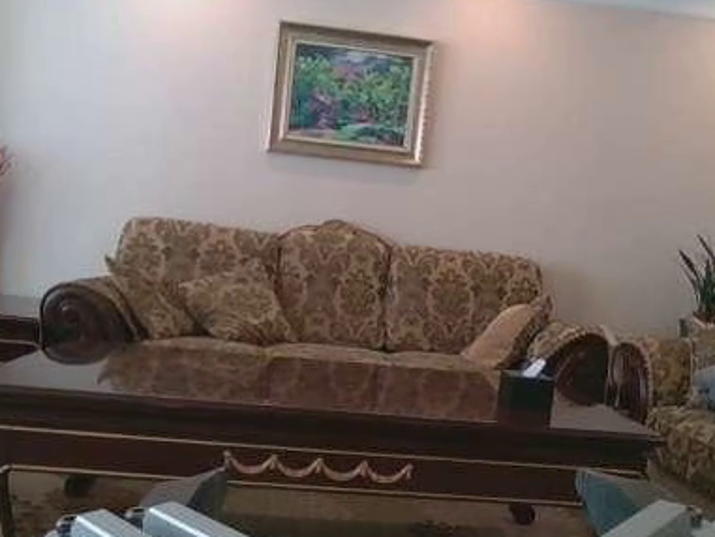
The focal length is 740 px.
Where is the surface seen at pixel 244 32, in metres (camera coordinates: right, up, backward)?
(-0.553, 1.160, -3.711)

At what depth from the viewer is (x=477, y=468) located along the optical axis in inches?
69.25

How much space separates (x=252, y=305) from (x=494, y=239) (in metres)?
1.348

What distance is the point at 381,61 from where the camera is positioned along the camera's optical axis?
12.312ft

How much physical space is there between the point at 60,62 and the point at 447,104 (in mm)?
1912

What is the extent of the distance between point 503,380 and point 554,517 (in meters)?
0.843

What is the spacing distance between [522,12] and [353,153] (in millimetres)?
1127

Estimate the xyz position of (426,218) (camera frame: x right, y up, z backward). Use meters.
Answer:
(0.359, 0.252, -3.805)

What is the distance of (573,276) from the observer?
385.5 cm

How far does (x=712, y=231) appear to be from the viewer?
390.2 centimetres

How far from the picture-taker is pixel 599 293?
3.864 m

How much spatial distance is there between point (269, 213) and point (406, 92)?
91.9 cm

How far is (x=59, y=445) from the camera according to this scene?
168.6 cm

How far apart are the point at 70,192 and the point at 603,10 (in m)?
2.856

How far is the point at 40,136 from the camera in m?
3.648

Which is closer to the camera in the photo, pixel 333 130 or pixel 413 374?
pixel 413 374

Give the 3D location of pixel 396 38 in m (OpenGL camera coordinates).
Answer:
(0.199, 1.144, -3.738)

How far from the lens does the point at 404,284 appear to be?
11.438 feet

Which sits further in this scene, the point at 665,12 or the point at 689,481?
the point at 665,12

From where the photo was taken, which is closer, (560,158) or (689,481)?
(689,481)

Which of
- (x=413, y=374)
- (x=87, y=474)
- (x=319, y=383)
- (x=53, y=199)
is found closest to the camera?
(x=87, y=474)

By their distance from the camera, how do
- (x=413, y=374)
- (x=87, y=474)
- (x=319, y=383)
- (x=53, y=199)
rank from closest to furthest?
(x=87, y=474)
(x=319, y=383)
(x=413, y=374)
(x=53, y=199)

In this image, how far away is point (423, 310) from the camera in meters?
3.457
